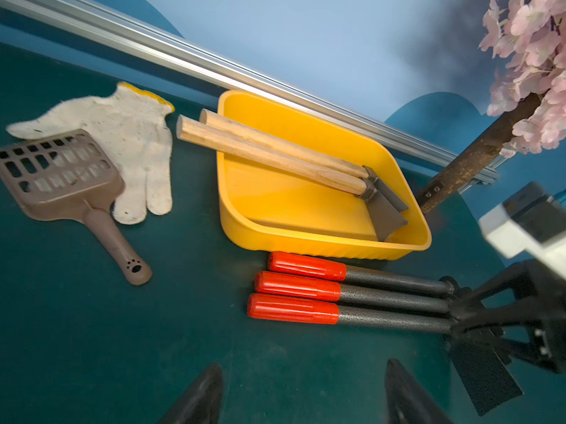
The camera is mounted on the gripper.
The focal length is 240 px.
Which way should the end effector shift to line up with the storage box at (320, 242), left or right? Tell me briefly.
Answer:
The answer is right.
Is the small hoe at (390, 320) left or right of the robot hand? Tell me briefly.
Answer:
Right!
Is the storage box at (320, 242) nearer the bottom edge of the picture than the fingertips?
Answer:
No.
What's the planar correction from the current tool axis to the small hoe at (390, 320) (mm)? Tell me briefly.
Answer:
Go 122 mm right and 164 mm down.
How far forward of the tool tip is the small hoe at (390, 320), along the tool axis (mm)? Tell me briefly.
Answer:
That'd be 179 mm.
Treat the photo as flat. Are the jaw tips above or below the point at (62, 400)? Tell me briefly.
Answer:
In the photo, the jaw tips are above the point at (62, 400).
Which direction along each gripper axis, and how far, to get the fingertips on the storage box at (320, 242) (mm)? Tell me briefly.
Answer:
Shift 23 mm right, 59 mm down and 197 mm forward.
